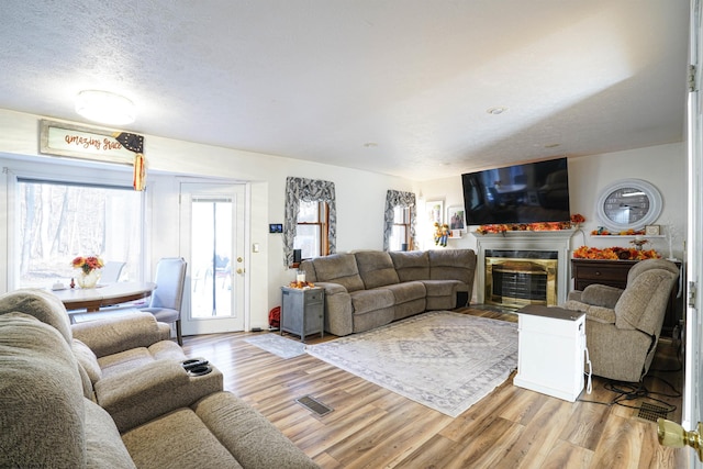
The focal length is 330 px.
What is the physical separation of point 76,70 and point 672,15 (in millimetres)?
3873

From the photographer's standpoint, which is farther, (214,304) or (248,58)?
(214,304)

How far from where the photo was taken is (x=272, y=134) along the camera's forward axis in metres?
4.02

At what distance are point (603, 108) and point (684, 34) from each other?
1.25 meters

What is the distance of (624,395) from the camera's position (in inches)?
113

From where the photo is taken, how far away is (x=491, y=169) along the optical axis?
579 centimetres

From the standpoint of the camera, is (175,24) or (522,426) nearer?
(175,24)

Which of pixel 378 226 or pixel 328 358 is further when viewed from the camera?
pixel 378 226

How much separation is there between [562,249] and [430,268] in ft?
7.54

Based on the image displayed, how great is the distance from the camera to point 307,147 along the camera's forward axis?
466 centimetres

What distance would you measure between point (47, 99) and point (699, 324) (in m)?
4.48

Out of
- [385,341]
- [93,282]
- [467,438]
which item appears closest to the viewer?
[467,438]

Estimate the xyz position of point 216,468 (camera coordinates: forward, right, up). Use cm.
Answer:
(123, -49, -86)

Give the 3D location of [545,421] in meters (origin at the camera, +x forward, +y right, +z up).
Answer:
(2.49, 1.44, -1.39)

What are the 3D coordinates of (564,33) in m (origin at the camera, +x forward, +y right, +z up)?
(2.04, 1.30, 1.22)

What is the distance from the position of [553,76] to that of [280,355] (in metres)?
3.76

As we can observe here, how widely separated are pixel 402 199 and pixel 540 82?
4.45m

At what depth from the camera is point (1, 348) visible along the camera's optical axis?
0.84 metres

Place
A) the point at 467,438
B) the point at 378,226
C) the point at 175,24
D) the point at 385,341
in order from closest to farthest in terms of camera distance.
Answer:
the point at 175,24, the point at 467,438, the point at 385,341, the point at 378,226

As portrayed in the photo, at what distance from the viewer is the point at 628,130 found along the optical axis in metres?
3.95

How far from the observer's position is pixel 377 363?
3.57m

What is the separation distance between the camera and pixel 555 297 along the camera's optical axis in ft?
18.4

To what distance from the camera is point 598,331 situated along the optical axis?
121 inches
